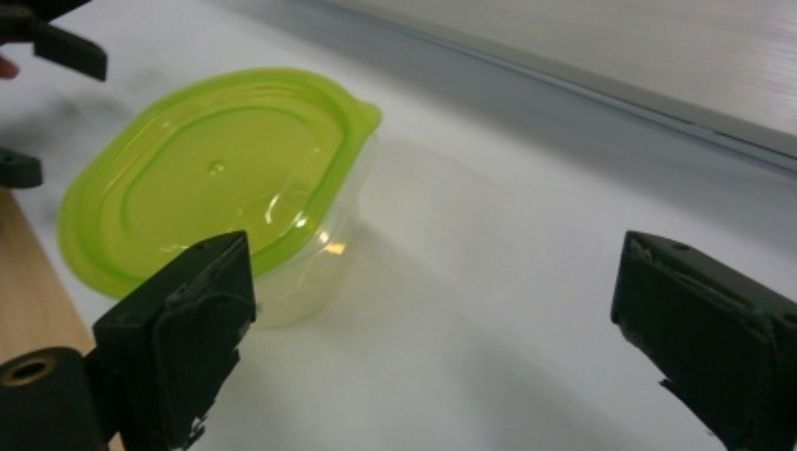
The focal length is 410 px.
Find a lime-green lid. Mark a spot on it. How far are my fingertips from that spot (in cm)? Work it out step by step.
Where the fingertips would meet: pixel (429, 256), depth ≈ 11.2 cm
Lime-green lid: pixel (230, 158), depth ≈ 15.7 cm
Forward = object depth − fingertip depth = 15.7 − 11.2 = 4.5 cm
Right of the fingertips ≈ -7.3 cm
Down from the fingertips ≈ -3.4 cm
Straight-line distance = √(forward² + right² + down²) = √(4.5² + (-7.3)² + (-3.4)²) = 9.2 cm
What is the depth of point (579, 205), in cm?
17.7
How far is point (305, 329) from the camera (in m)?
0.167
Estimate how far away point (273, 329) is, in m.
0.170
